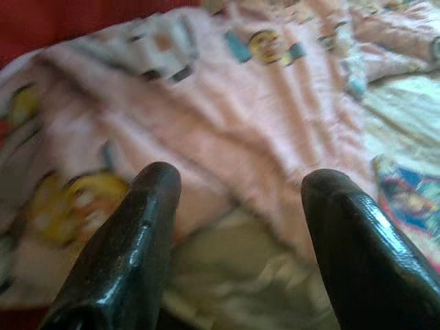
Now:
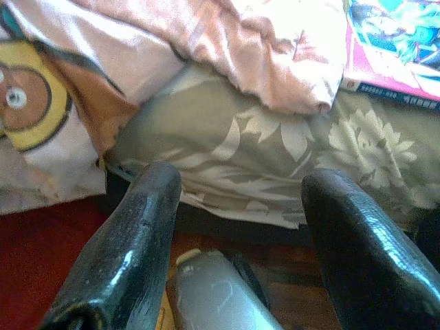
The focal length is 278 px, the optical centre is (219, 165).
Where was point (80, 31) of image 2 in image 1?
hidden
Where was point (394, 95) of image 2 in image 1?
hidden
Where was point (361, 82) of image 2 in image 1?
hidden
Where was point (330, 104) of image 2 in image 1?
hidden
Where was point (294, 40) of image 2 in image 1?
hidden
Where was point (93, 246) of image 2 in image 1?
on the gripper
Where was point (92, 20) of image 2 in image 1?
hidden
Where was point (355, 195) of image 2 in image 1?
on the gripper
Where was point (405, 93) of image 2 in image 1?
out of view
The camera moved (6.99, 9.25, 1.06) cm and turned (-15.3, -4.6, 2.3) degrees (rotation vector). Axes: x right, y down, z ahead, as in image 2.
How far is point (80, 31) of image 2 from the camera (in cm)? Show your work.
Match in image 1: hidden, so can't triangulate
Depth ≈ 24.5 cm
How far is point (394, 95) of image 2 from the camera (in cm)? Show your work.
Match in image 1: hidden, so can't triangulate
Depth ≈ 26.5 cm
